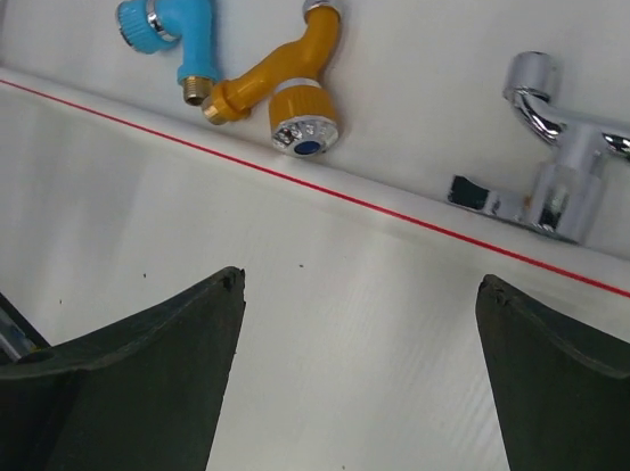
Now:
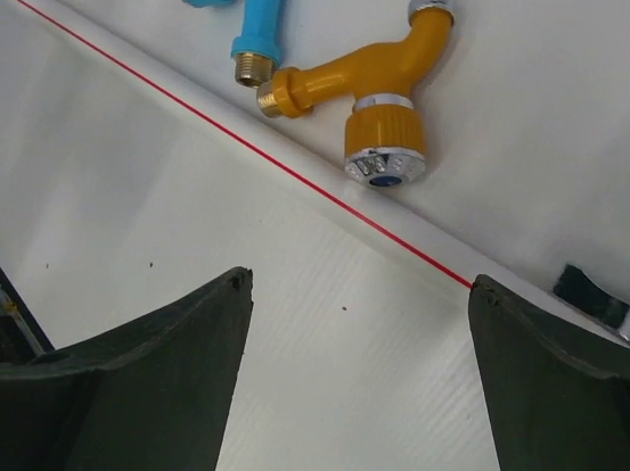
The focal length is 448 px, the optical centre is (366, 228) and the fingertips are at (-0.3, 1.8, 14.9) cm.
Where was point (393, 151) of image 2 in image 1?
[304, 118]
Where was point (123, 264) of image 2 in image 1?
[122, 282]
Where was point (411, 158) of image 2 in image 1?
[322, 123]
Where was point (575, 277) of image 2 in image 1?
[462, 184]
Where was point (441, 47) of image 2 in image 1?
[334, 37]
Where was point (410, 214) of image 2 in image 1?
[339, 172]
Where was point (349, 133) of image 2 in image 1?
[271, 115]
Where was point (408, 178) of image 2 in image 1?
[324, 141]
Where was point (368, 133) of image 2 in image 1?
[282, 109]
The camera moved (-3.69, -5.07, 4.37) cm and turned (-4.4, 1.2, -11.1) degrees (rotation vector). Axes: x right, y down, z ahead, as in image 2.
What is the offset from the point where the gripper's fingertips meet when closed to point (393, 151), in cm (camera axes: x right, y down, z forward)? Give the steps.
In image 1: (304, 118)
Lens distortion: small
With the camera's turn undone = (304, 118) rotated by (4.4, -1.2, 11.1) degrees = (319, 69)
Shift in y = 69 − 151 = -82 px
Pixels from centre = 69 − 228 = -159 px
Depth = (focal length × move down − pixels from centre × move ahead) / shift = (448 × (-5.07) − (-159) × 4.37) / (-82) = (-2271.36 − (-694.83)) / (-82) = -1576.53 / (-82) = 19.2 cm
Right of the camera = (x − centre x) × depth / focal length = (393 − 366) × 19.2 / 448 = 1.2 cm
Down from the camera = (y − centre y) × depth / focal length = (151 − 228) × 19.2 / 448 = -3.3 cm
From the fingertips = (right, down, depth) − fingertips = (1.2, -3.3, 19.2) − (-0.3, 1.8, 14.9) = (1.5, -5.1, 4.3) cm
Would the fingertips close on that exact spot? no
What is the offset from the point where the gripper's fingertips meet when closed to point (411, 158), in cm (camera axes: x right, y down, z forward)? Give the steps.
In image 1: (322, 123)
Lens distortion: small
With the camera's turn undone = (322, 123) rotated by (4.4, -1.2, 11.1) degrees = (336, 78)
Shift in y = 78 − 158 = -80 px
Pixels from centre = 78 − 228 = -150 px
Depth = (focal length × move down − pixels from centre × move ahead) / shift = (448 × (-5.07) − (-150) × 4.37) / (-80) = (-2271.36 − (-655.5)) / (-80) = -1615.86 / (-80) = 20.2 cm
Right of the camera = (x − centre x) × depth / focal length = (411 − 366) × 20.2 / 448 = 2.0 cm
Down from the camera = (y − centre y) × depth / focal length = (158 − 228) × 20.2 / 448 = -3.2 cm
From the fingertips = (right, down, depth) − fingertips = (2.0, -3.2, 20.2) − (-0.3, 1.8, 14.9) = (2.3, -5.0, 5.3) cm
Would the fingertips close on that exact spot? no
